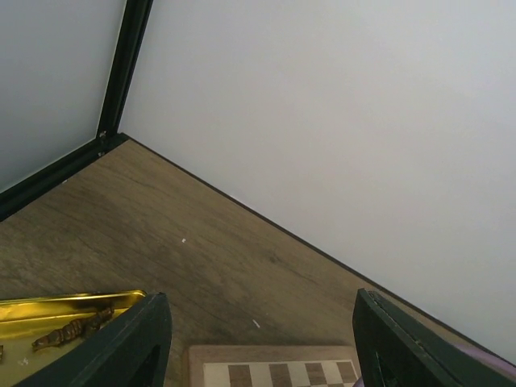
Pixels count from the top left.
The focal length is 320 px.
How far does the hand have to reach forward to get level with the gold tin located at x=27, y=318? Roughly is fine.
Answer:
18 cm
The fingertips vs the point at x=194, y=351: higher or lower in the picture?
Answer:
higher
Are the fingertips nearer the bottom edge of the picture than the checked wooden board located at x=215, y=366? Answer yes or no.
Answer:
no
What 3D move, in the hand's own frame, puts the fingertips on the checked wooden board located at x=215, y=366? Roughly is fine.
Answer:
left by 6 cm, down by 29 cm, forward by 20 cm
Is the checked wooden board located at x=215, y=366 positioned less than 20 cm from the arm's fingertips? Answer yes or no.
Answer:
no
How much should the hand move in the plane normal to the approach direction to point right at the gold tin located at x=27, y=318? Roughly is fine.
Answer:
left by 26 cm, down by 20 cm
